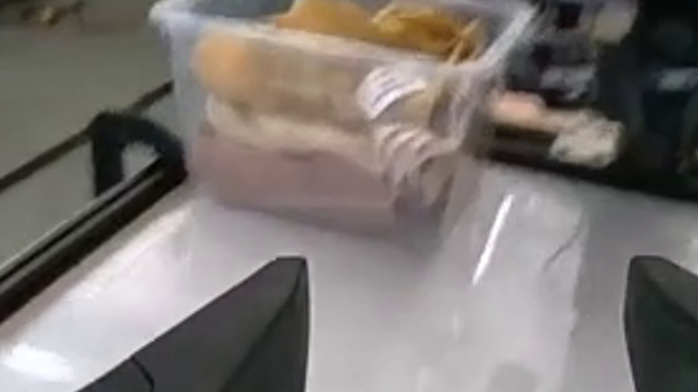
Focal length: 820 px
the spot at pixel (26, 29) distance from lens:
403 cm
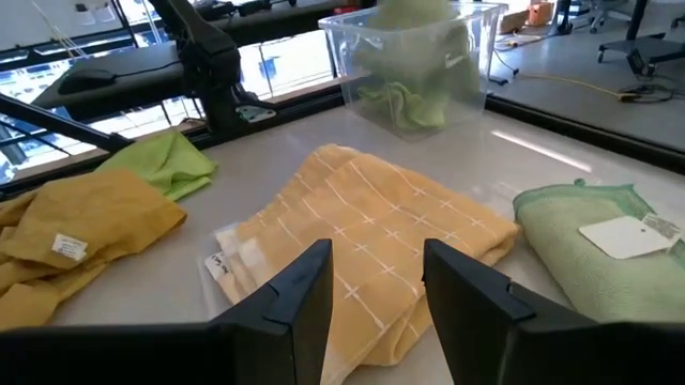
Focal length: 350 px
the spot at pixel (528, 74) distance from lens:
345 cm
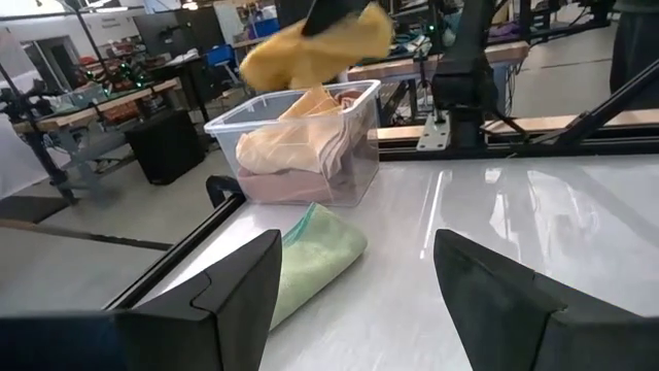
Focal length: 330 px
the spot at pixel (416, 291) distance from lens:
34 cm
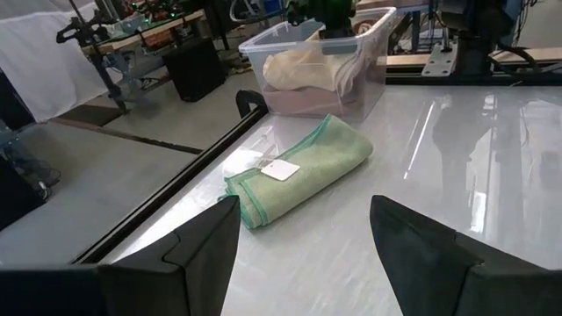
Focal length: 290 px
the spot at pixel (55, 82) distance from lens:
400 cm
